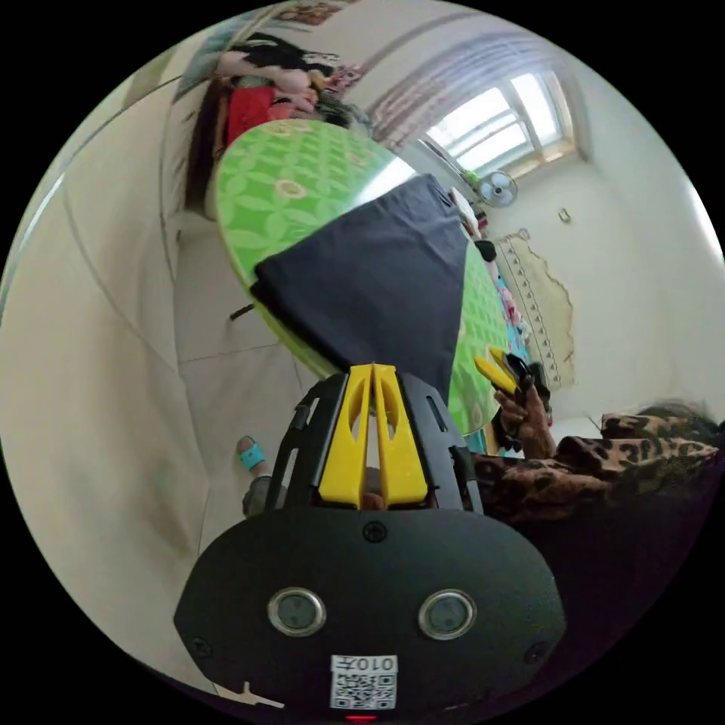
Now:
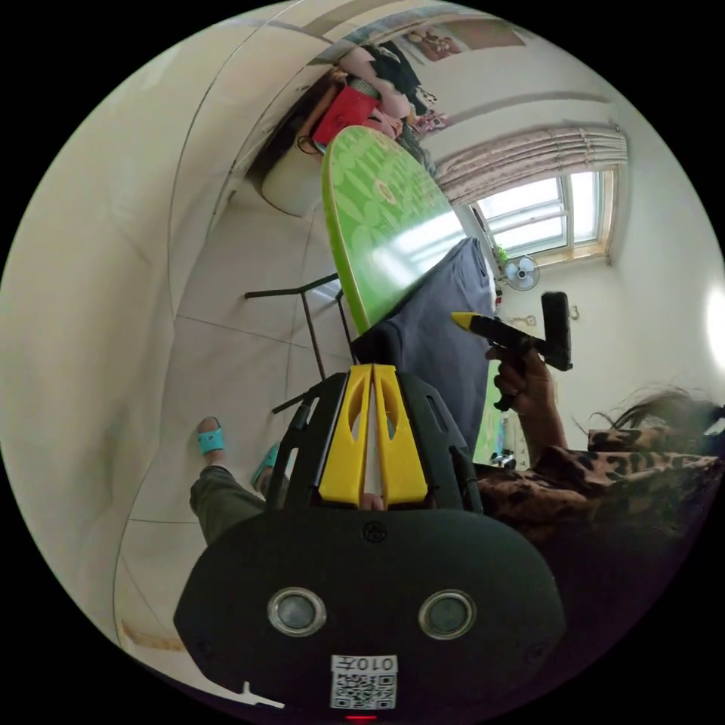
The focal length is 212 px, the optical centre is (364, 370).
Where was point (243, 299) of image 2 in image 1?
[230, 322]
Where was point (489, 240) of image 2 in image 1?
[454, 166]
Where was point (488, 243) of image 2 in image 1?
[453, 170]
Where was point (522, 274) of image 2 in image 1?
[499, 190]
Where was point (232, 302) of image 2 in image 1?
[222, 329]
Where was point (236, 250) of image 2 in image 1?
[207, 283]
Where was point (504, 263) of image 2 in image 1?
[477, 184]
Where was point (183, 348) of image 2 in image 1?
[197, 388]
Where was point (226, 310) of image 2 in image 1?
[220, 339]
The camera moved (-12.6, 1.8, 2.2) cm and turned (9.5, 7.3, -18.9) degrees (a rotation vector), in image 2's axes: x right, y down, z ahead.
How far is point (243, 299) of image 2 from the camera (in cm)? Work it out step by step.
Same point in image 1: (230, 322)
Lens distortion: too large to triangulate
Estimated depth ≈ 84.3 cm
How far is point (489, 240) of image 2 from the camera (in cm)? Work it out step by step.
Same point in image 1: (454, 166)
Lens distortion: too large to triangulate
Estimated depth ≈ 235.8 cm
